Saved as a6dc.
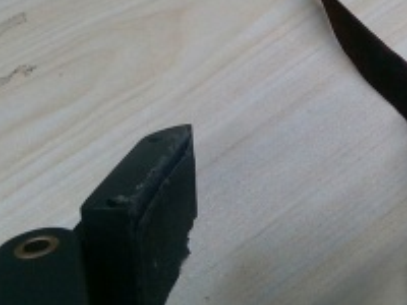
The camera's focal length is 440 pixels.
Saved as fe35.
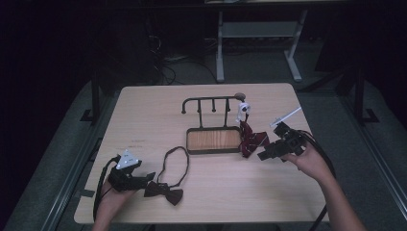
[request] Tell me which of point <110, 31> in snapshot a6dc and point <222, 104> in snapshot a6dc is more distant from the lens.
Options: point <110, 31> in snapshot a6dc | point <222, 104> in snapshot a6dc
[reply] point <110, 31> in snapshot a6dc
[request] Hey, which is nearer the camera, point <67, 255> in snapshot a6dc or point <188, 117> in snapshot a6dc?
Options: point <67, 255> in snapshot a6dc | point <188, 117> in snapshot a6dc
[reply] point <67, 255> in snapshot a6dc
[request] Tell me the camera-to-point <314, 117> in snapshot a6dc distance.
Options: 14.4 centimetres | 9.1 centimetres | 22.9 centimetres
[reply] 14.4 centimetres
